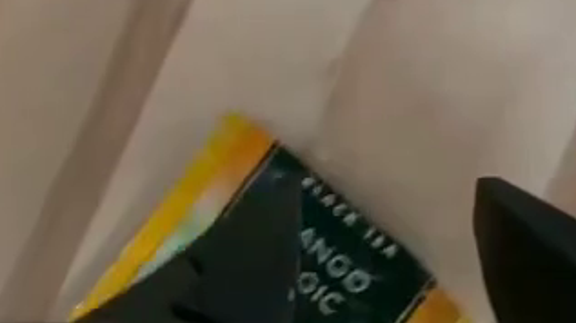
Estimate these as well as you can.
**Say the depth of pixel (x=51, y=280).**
Maybe 14.4 cm.

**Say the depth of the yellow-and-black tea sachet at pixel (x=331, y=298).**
Maybe 12.0 cm.

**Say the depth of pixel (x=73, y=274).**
Maybe 14.2 cm.

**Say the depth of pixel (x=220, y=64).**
Maybe 13.5 cm.

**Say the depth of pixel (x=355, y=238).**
Maybe 11.9 cm.

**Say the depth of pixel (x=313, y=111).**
Maybe 12.9 cm.

